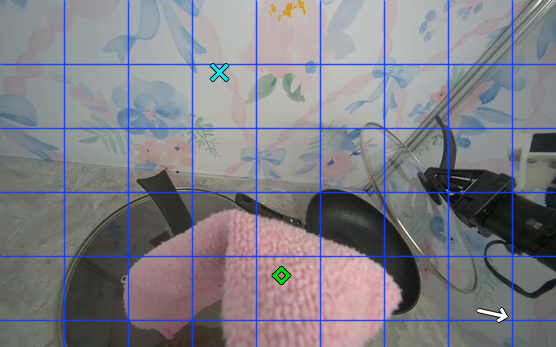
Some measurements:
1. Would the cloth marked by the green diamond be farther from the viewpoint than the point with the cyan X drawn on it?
No.
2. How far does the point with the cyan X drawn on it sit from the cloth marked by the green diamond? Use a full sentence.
The Euclidean distance from the cloth marked by the green diamond to the point with the cyan X drawn on it measures 472 mm.
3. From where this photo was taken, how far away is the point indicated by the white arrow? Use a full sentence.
In camera coordinates, the point indicated by the white arrow has a depth of 556 mm.
